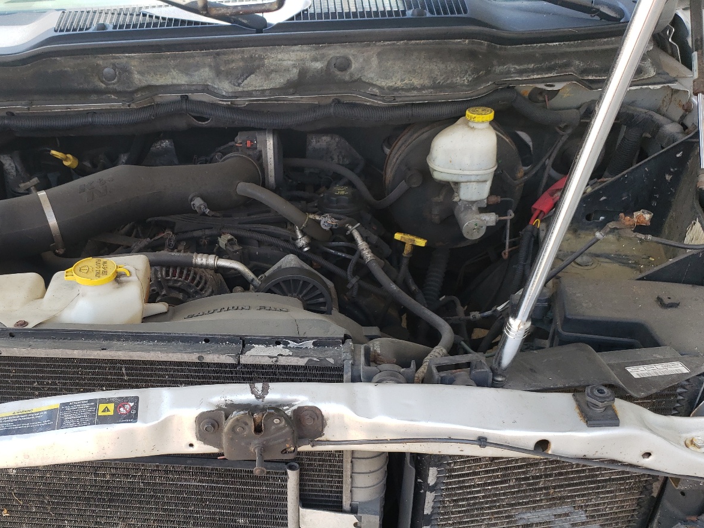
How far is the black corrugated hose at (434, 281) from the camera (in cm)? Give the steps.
Edges: (444, 246), (427, 307)
Actual size ≈ 13.5 cm
Apparent size = √((444 - 427)² + (307 - 246)²) = 63 px
Focal length ≈ 720 px
Distance = focal length · actual size / apparent size = 720 · 13.5 / 63 = 154.3 cm
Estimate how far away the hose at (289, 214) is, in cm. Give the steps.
Edges: (239, 183), (330, 237)
Actual size ≈ 17.8 cm
Apparent size = √((330 - 239)² + (237 - 183)²) = 106 px
Distance = focal length · actual size / apparent size = 720 · 17.8 / 106 = 120.9 cm
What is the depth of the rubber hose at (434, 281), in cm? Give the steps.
Edges: (443, 246), (427, 307)
Actual size ≈ 13.5 cm
Apparent size = √((443 - 427)² + (307 - 246)²) = 63 px
Distance = focal length · actual size / apparent size = 720 · 13.5 / 63 = 154.3 cm
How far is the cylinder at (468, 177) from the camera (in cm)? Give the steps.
Edges: (470, 107), (472, 240)
Actual size ≈ 24.3 cm
Apparent size = √((472 - 470)² + (240 - 107)²) = 133 px
Distance = focal length · actual size / apparent size = 720 · 24.3 / 133 = 131.5 cm
